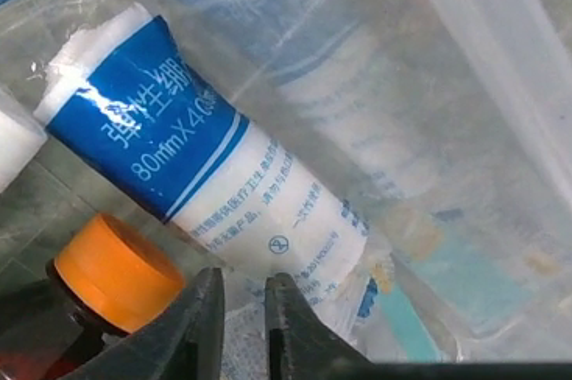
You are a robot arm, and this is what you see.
**Question:** Would a small move of the gripper to the camera's left take it farther from the brown orange-capped bottle at <16, 341>?
**Answer:** no

**Question:** Taking x to grow rightward, would the offset dx = x_centre - x_object for the brown orange-capped bottle at <16, 341> be negative or positive?
**Answer:** positive

